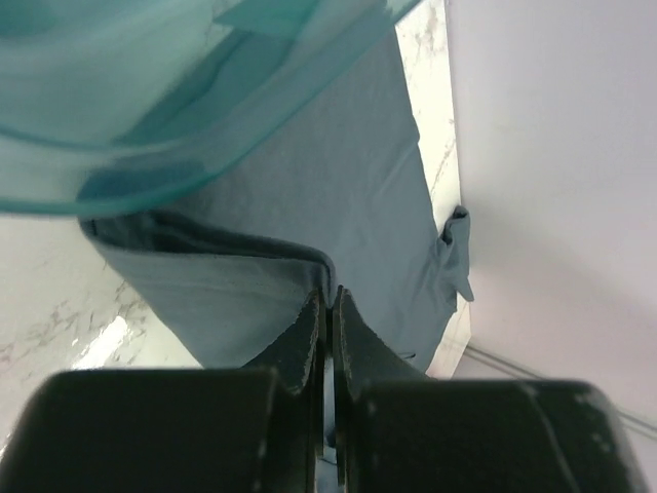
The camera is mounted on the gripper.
What's the z-distance of the pinched cloth located at (x=380, y=195) from the camera, in centimetres? around 38.2 cm
distance camera pixel (x=530, y=78)
I need it in centimetres. around 38.9 cm
What is the distance between the camera and pixel (x=192, y=234), in centimetres? around 20.0 cm
